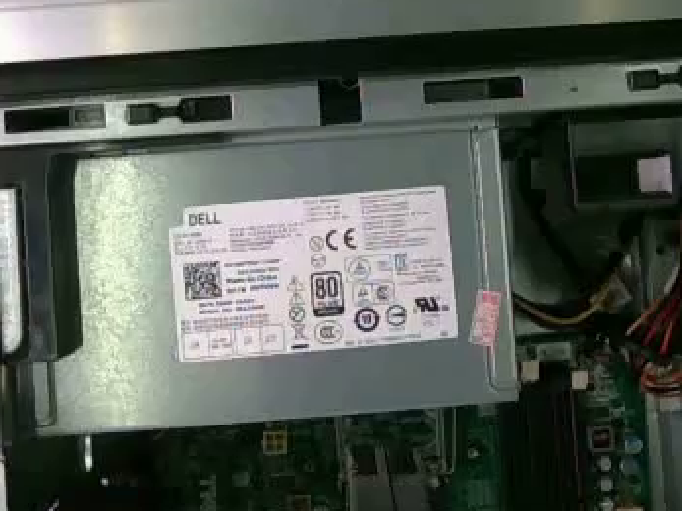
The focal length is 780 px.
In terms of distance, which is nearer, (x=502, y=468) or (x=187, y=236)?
(x=187, y=236)

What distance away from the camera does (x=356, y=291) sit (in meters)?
0.218

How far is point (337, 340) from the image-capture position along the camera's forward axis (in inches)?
8.59

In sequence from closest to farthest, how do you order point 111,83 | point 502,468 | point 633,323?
1. point 111,83
2. point 633,323
3. point 502,468

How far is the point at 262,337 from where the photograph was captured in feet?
0.713

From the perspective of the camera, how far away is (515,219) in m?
0.370

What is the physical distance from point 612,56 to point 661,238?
0.580 ft

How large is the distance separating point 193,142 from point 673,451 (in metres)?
0.290

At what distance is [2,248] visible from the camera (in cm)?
20.0

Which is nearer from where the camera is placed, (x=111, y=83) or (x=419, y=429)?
(x=111, y=83)

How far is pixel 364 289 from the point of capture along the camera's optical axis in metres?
0.218

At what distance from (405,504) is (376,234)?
0.092 m

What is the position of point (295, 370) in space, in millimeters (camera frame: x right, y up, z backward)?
(-13, -31, -218)

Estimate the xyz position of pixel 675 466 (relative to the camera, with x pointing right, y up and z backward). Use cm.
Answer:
(15.9, -10.0, -38.2)

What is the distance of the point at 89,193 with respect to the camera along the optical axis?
212 millimetres

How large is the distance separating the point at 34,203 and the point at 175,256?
4.0cm

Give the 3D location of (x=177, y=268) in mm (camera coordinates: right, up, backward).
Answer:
(-45, -3, -215)

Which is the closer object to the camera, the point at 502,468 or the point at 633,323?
the point at 633,323

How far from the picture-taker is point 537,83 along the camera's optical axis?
20.7cm

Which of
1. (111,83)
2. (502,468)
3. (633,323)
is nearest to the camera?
(111,83)

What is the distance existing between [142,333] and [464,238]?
93mm

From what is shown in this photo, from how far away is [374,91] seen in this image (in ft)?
0.674

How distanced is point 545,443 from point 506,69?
0.211m
